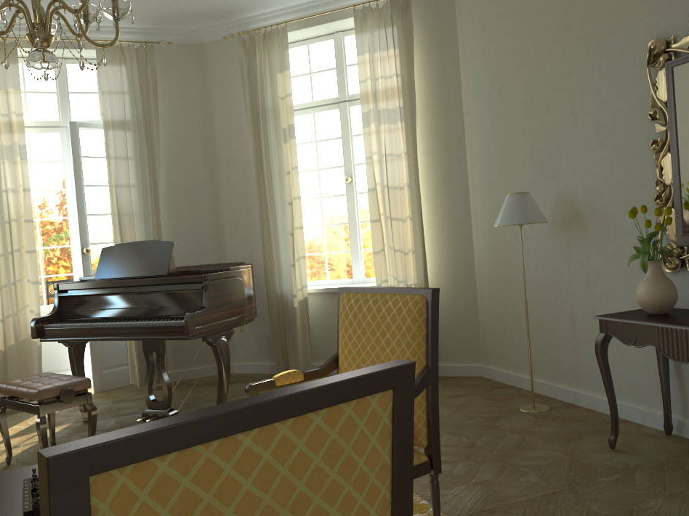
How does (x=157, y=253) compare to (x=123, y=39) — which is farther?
(x=123, y=39)

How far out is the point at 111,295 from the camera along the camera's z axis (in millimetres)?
4915

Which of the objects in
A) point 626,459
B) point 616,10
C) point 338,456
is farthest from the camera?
point 616,10

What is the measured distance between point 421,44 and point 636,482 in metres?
4.07

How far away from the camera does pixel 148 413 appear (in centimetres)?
511

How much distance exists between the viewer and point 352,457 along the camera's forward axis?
115 cm

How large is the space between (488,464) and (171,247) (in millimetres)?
2725

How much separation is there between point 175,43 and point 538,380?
190 inches

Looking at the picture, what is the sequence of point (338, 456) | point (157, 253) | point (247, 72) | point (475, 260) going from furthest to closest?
point (247, 72)
point (475, 260)
point (157, 253)
point (338, 456)

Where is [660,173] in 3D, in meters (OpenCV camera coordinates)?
(1.85, -0.49, 3.81)

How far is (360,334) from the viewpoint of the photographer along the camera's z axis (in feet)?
9.90

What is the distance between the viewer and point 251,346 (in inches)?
265

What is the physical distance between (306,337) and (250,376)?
0.81m

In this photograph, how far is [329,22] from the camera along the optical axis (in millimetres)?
6165

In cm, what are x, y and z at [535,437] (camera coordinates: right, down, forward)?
(119, 112, 403)

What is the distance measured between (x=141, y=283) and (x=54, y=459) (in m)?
4.14

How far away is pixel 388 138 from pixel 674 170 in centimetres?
266

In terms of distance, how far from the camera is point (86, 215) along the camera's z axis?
635 centimetres

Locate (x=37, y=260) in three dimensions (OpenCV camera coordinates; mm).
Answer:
(-3096, 22, 6447)

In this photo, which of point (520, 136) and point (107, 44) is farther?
point (520, 136)

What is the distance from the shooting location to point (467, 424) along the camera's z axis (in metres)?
4.38

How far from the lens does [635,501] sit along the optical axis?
3024 mm
